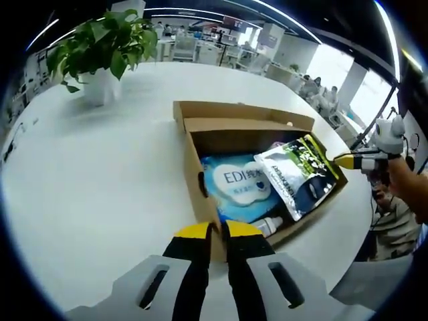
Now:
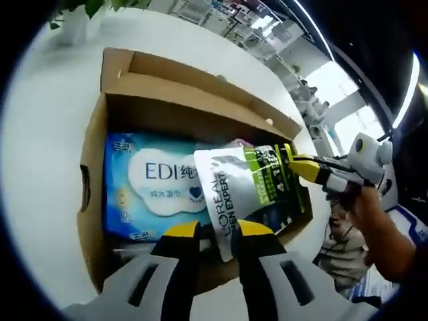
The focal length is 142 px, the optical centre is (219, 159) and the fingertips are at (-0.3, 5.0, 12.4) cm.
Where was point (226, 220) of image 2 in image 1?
[287, 193]
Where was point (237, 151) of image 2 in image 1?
[278, 149]
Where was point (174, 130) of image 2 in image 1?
[233, 147]
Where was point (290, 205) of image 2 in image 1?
[326, 175]
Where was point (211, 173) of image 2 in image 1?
[268, 166]
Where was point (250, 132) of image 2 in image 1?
[281, 135]
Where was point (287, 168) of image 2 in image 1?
[314, 151]
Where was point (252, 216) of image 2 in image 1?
[302, 186]
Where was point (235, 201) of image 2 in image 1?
[288, 180]
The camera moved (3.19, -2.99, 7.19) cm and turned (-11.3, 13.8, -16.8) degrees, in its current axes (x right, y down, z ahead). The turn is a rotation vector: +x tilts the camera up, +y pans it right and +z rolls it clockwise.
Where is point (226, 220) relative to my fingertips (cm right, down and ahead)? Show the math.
Same point in image 1: (287, 193)
Lens distortion: too large to triangulate
Depth ~ 13.1 cm
Right of the camera ~ 0.7 cm
Down from the camera ~ 6.1 cm
From the fingertips = (right, down, depth) - fingertips = (0.7, 6.1, 13.1) - (-0.3, 5.0, 12.4) = (1.0, 1.1, 0.7) cm
Between the fingers? maybe
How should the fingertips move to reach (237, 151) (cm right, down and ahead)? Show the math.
Same point in image 1: (278, 149)
Lens distortion: too large to triangulate
Depth ~ 16.6 cm
Right of the camera = (x - centre x) * depth / focal length = (237 - 219) * 16.6 / 142 = 2.1 cm
Down from the camera = (y - centre y) * depth / focal length = (151 - 159) * 16.6 / 142 = -0.9 cm
From the fingertips = (right, down, depth) - fingertips = (2.1, -0.9, 16.6) - (-0.3, 5.0, 12.4) = (2.4, -5.9, 4.2) cm
Between the fingers? no
